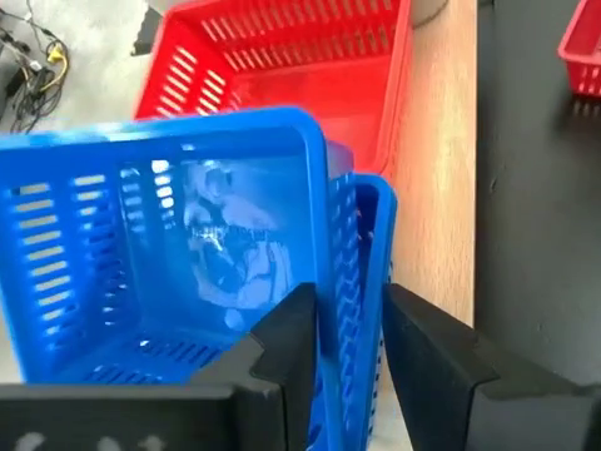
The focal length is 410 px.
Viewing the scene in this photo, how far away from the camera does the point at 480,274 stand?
12.09 inches

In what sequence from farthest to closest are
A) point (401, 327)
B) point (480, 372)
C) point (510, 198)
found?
1. point (510, 198)
2. point (401, 327)
3. point (480, 372)

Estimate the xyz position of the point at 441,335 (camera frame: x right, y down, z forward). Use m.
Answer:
(0.026, 0.020, 0.073)

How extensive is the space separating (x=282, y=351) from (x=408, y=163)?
0.158 meters

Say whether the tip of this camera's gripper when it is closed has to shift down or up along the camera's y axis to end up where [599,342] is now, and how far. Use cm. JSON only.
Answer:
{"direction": "down", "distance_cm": 5.8}

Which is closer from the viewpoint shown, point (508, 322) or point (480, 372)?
point (480, 372)

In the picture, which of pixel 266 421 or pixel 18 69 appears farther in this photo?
pixel 18 69

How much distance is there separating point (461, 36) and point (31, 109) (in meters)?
3.004

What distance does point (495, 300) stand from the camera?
0.297 metres

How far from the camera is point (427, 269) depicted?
186mm

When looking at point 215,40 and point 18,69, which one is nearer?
point 215,40

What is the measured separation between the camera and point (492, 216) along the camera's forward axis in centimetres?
31.5

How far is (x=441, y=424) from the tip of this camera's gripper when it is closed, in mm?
44

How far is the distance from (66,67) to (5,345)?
5.361 feet

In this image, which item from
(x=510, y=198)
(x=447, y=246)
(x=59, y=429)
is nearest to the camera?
(x=59, y=429)

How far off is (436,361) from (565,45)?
0.304 meters

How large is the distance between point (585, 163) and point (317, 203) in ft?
0.967

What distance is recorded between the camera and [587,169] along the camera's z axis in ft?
0.964

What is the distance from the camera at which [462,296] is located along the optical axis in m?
0.176

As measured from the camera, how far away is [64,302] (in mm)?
166

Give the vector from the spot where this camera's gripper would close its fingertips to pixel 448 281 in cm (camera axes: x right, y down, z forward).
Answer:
(5.3, 0.5, 7.2)

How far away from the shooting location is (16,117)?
261.9 centimetres

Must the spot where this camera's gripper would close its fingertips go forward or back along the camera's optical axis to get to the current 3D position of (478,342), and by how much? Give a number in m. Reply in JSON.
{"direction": "back", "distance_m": 0.039}

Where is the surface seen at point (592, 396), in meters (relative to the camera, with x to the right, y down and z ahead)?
(0.027, 0.016, 0.036)

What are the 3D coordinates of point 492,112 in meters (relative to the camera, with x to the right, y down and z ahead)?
(0.164, -0.097, 0.340)

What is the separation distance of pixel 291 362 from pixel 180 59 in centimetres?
23.0

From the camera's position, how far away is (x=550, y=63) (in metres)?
0.330
